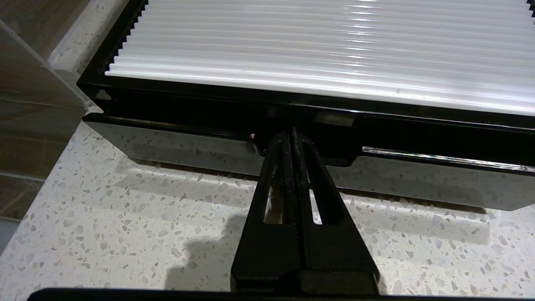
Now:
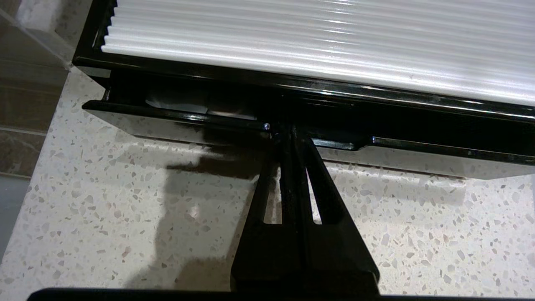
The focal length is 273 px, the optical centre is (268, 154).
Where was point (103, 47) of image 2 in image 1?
[106, 72]
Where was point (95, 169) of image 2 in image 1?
[90, 199]
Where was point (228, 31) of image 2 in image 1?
[219, 57]
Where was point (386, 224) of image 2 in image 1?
[398, 269]
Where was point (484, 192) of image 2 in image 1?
[514, 234]
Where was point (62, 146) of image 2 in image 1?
[66, 176]
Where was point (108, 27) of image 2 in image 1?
[115, 57]
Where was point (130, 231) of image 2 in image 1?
[113, 265]
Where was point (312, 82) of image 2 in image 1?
[296, 98]
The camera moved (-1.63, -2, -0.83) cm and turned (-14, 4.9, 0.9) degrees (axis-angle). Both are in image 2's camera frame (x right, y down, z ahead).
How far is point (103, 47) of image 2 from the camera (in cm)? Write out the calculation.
In image 1: (106, 72)
Lens distortion: small
Corrected for the turn = (106, 72) rotated by (14, -4.9, -0.9) degrees = (49, -13)
Disparity in y = -13 - 47 = -60 px
Pixels from centre = -13 - 154 = -167 px
Depth = (focal length * move down - pixels from centre * move ahead) / disparity = (273 * (-2) - (-167) * (-0.83)) / (-60) = (-546 - 138.61) / (-60) = -684.61 / (-60) = 11.4 cm
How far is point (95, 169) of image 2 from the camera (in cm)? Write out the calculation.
In image 1: (90, 199)
Lens distortion: small
Corrected for the turn = (90, 199) rotated by (14, -4.9, -0.9) degrees = (57, 136)
Disparity in x = 57 - 95 = -38 px
Pixels from centre = 57 - 268 = -211 px
Depth = (focal length * move right - pixels from centre * move ahead) / disparity = (273 * (-1.63) - (-211) * (-0.83)) / (-38) = (-444.99 - 175.13) / (-38) = -620.12 / (-38) = 16.3 cm
